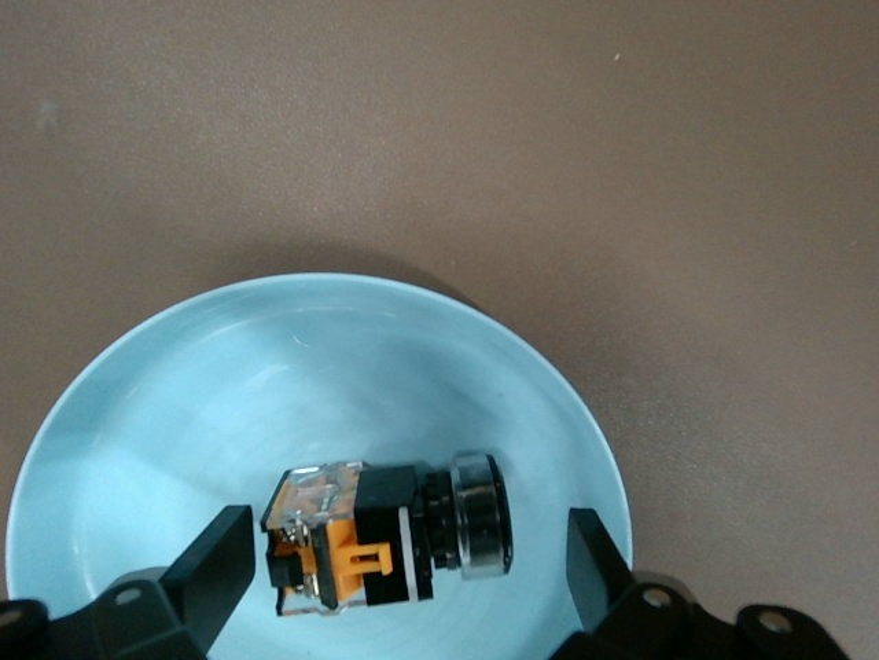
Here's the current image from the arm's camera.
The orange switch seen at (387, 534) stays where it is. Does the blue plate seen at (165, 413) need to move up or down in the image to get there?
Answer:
down
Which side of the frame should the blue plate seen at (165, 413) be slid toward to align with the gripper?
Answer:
right
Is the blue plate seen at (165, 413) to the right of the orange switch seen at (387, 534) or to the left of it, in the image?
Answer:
left
